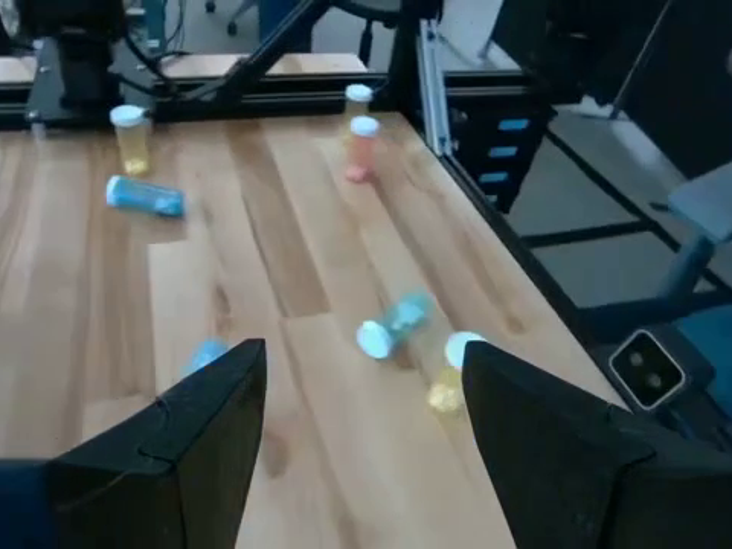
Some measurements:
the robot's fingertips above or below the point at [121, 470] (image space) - above
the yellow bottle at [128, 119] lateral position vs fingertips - left 19.1 cm
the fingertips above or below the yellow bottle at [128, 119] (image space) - below
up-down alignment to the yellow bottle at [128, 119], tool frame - up 3.9 cm
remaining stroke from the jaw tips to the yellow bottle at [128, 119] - 36.5 cm
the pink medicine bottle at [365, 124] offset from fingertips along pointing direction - 39.9 cm
